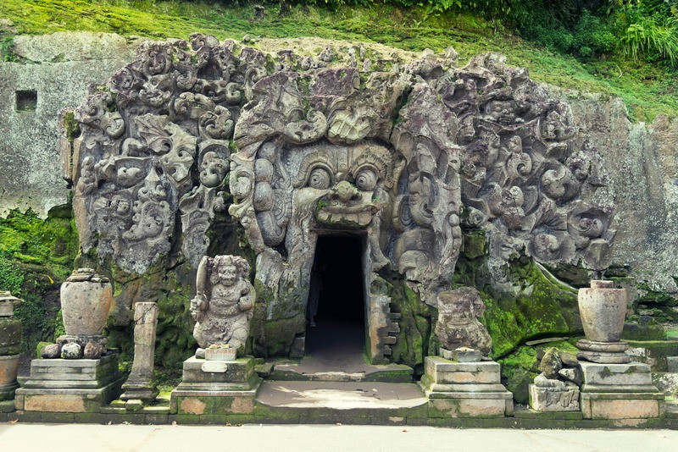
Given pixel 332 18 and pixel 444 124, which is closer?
pixel 444 124

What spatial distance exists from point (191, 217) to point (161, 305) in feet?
4.93

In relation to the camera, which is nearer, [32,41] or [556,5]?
[32,41]

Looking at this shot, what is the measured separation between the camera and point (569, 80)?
46.3 ft

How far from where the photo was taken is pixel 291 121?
30.4 feet

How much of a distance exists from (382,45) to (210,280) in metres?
8.39

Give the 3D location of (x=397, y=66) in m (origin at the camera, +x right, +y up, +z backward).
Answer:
(0.98, 2.71, -9.72)

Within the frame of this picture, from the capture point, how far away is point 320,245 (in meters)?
12.4

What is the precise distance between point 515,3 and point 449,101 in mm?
8254

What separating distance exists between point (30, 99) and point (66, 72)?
41.5 inches

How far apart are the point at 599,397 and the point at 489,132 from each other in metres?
5.06

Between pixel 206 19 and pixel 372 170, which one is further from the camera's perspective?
pixel 206 19

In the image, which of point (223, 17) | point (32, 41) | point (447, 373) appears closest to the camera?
point (447, 373)

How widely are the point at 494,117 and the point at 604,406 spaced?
5478 millimetres

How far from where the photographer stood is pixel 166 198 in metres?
9.68

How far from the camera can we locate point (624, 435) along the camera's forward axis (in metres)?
6.62

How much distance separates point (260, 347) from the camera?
912 centimetres

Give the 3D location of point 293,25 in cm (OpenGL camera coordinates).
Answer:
(-120, 529, -1512)

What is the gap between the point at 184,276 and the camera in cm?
945

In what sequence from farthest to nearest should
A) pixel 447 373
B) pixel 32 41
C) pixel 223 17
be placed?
pixel 223 17 → pixel 32 41 → pixel 447 373

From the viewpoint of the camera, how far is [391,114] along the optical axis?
9.51 m

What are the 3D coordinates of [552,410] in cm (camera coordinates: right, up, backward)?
(263, -227, -704)

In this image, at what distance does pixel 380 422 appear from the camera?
22.8ft
